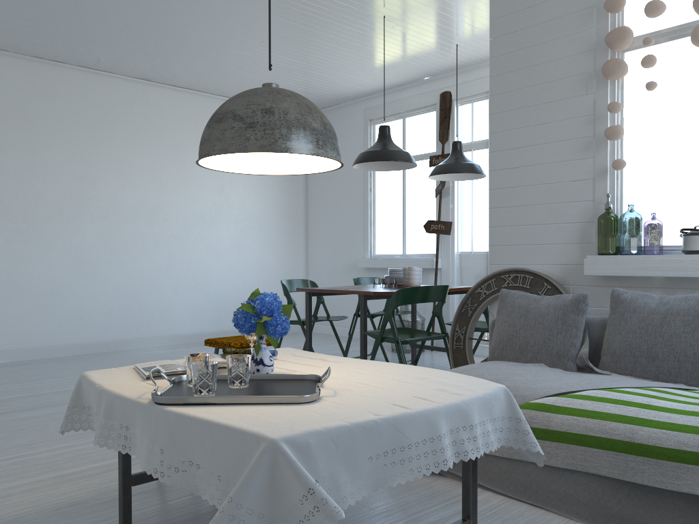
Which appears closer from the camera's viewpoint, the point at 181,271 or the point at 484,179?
the point at 484,179

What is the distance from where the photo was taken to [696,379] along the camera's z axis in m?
3.17

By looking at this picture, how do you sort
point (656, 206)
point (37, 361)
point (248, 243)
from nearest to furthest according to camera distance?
1. point (656, 206)
2. point (37, 361)
3. point (248, 243)

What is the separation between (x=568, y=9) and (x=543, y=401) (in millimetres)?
2880

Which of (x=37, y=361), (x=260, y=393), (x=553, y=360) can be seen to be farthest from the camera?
(x=37, y=361)

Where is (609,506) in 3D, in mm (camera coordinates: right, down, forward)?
(1142, 1028, 2662)

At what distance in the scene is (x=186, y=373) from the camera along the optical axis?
7.49 ft

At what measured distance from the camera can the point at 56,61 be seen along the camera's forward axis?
24.6 ft

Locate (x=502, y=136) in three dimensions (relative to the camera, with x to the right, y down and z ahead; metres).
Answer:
(1.19, -1.06, 4.72)

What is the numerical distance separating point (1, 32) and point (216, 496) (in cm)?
666

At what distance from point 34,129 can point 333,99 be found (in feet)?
13.7

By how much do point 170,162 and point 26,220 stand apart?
6.85ft

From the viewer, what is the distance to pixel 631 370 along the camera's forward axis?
3.41 metres

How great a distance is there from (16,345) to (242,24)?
460 cm

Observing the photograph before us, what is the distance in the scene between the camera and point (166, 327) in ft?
28.1

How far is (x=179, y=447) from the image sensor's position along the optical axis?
193 centimetres

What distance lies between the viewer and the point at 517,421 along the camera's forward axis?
7.61 ft

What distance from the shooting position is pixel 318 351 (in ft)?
26.3

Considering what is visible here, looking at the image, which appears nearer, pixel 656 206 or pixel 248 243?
pixel 656 206

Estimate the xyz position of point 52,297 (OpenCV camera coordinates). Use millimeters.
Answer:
(-3690, 309, 7530)

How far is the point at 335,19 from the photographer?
20.4 ft

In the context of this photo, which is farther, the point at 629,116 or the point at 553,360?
the point at 629,116

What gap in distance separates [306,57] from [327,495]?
21.7 feet
